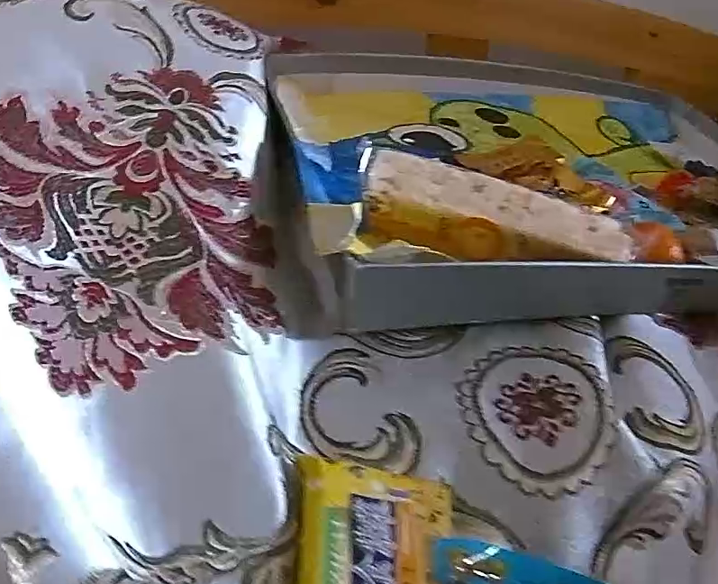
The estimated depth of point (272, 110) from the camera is 38 cm.
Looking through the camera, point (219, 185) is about 30 cm away.
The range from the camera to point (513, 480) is 24 cm.
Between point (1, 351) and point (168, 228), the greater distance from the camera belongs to point (168, 228).
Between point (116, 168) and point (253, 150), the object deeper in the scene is point (253, 150).
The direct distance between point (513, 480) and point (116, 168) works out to 21 cm.
